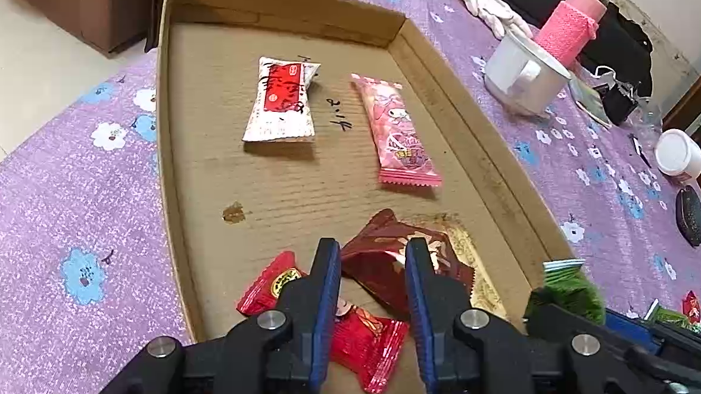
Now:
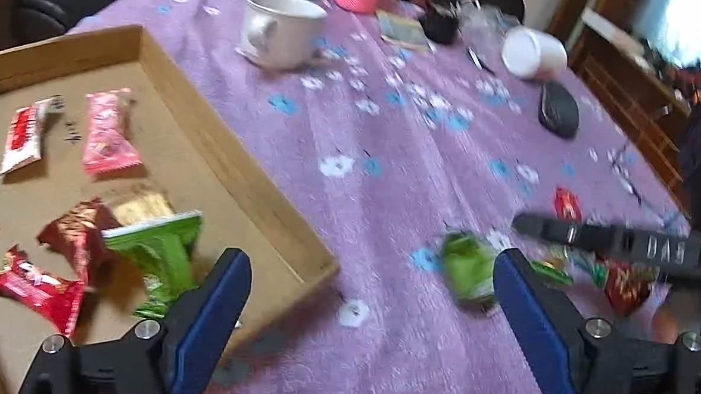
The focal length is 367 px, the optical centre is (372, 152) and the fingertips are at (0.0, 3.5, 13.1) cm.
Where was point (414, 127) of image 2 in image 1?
[613, 207]
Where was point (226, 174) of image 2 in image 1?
[509, 221]
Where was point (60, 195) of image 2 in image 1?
[336, 194]
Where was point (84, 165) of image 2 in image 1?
[380, 169]
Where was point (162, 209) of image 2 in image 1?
[471, 252]
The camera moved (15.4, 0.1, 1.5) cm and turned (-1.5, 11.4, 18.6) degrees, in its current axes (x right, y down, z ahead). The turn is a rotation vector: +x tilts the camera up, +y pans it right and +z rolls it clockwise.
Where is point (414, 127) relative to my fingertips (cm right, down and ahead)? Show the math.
Match in image 1: (613, 207)
Lens distortion: too large to triangulate
Estimated depth ~ 36.4 cm
Right of the camera = (x - centre x) * depth / focal length = (414 - 372) * 36.4 / 367 = 4.2 cm
Down from the camera = (y - centre y) * depth / focal length = (127 - 152) * 36.4 / 367 = -2.5 cm
Offset = (right, down, depth) - fingertips = (4.2, -2.5, 36.4) - (0.0, 3.5, 13.1) = (4.2, -6.0, 23.3) cm
Between the fingers? no
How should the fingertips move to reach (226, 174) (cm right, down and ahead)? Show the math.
Match in image 1: (509, 221)
Lens distortion: too large to triangulate
Estimated depth ~ 23.6 cm
Right of the camera ~ -10.0 cm
Down from the camera ~ 1.5 cm
Offset = (right, down, depth) - fingertips = (-10.0, 1.5, 23.6) - (0.0, 3.5, 13.1) = (-10.0, -2.0, 10.5) cm
Between the fingers? no
